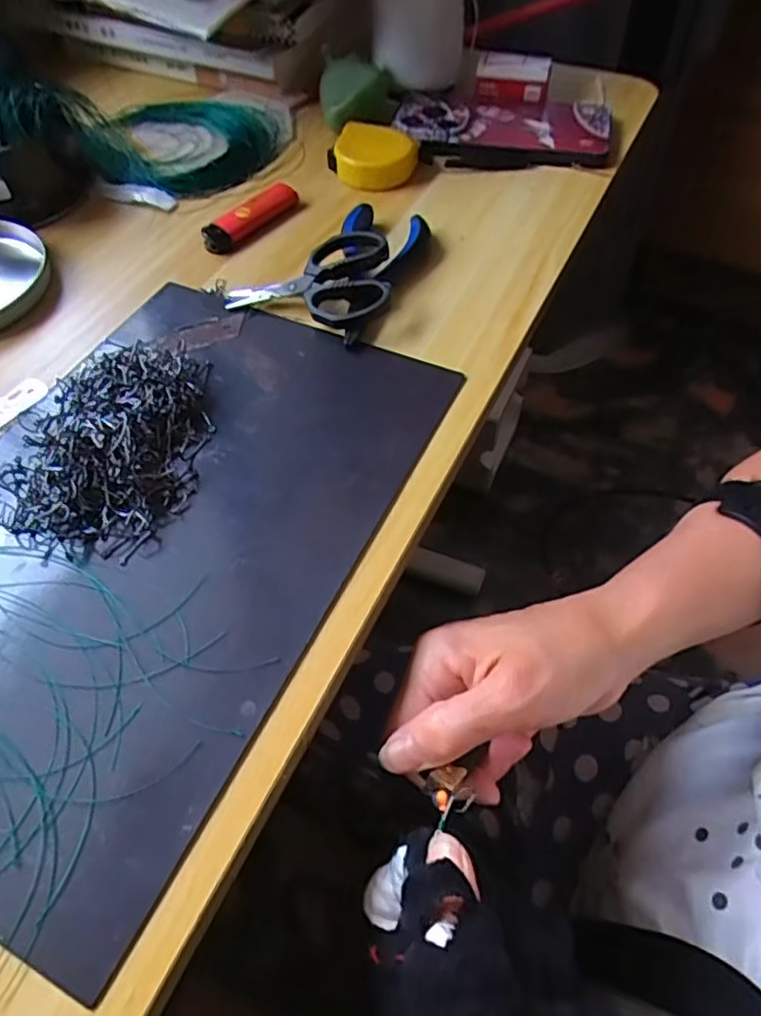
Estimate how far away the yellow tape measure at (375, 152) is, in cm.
45.4
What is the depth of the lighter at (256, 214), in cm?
42.1
